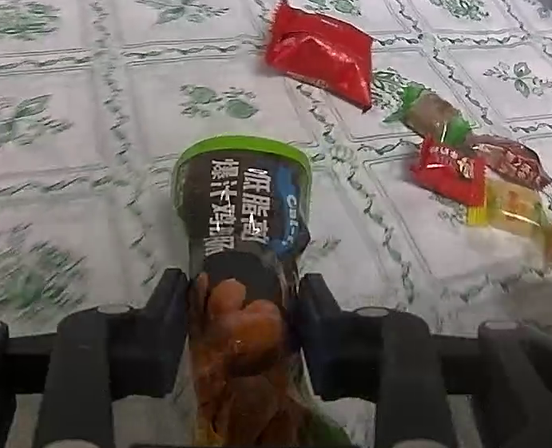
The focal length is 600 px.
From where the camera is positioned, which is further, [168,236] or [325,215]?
[325,215]

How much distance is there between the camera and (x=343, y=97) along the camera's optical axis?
0.317m

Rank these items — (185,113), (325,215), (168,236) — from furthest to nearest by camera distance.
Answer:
(185,113)
(325,215)
(168,236)

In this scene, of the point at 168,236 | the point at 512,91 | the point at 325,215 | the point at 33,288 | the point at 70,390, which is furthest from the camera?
the point at 512,91

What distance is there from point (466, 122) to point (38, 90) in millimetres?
224

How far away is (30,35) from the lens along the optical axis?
30.1 centimetres

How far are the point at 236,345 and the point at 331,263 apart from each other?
112 mm

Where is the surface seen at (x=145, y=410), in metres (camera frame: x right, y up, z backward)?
(-0.042, -0.063, -0.188)

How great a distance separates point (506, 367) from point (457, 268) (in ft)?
0.572

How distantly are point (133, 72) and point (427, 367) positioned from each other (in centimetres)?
25.4

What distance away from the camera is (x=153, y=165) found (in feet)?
0.850

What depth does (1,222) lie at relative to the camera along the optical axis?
22.4 cm

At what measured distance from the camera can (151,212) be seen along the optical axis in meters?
0.243

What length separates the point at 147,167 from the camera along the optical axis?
25.8 cm

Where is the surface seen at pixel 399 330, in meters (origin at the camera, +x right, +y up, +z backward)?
(0.021, -0.019, -0.100)

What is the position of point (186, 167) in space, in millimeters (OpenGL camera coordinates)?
(-28, 18, -187)

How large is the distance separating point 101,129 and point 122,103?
2.1 cm

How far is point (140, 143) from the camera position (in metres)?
0.266

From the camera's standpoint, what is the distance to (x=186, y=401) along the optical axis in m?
0.192

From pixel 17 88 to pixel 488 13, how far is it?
1.097 feet

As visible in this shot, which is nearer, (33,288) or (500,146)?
(33,288)

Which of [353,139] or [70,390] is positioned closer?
[70,390]

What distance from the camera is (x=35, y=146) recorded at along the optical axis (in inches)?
9.97
